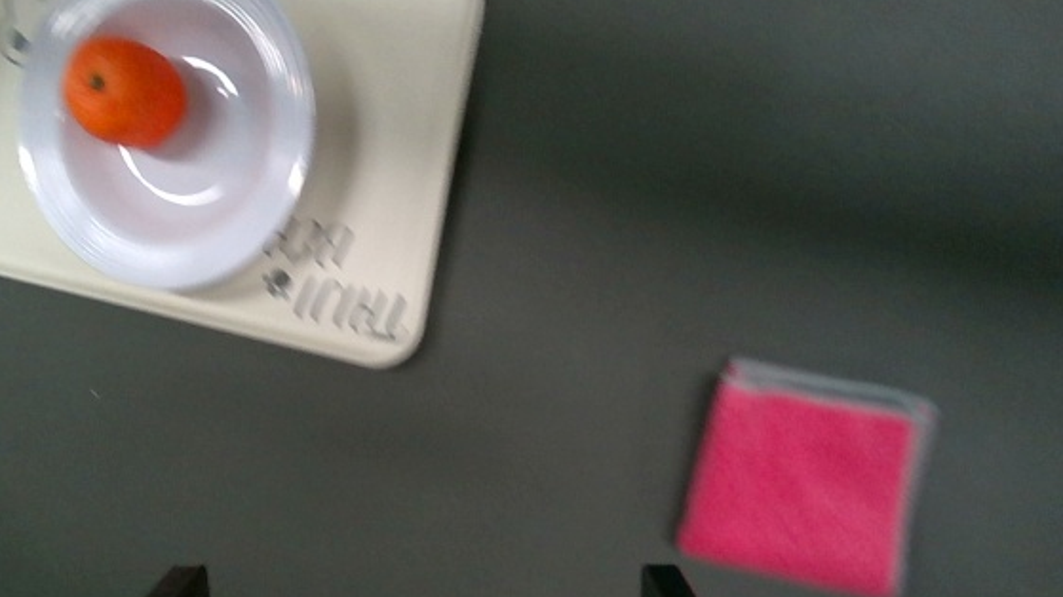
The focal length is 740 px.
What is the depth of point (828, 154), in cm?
42.6
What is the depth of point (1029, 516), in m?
0.419
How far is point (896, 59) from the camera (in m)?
0.413
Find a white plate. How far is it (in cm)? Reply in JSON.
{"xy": [173, 215], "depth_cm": 52.6}
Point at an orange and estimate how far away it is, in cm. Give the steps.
Pixel: (122, 90)
Edge pixels: (112, 142), (137, 42)
Size in pixels = sqrt((137 - 112)^2 + (142 - 42)^2) = 103 px
Real size: about 6.5 cm
Distance = focal length * real size / size in pixels = 740 * 6.5 / 103 = 46.7 cm
